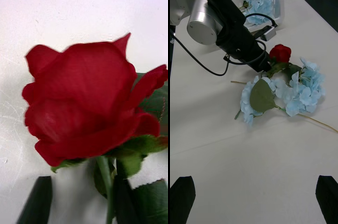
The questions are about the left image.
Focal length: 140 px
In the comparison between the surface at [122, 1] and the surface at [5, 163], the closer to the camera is the surface at [5, 163].
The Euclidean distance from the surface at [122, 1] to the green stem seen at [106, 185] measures 18 cm.
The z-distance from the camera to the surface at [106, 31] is 14 cm.
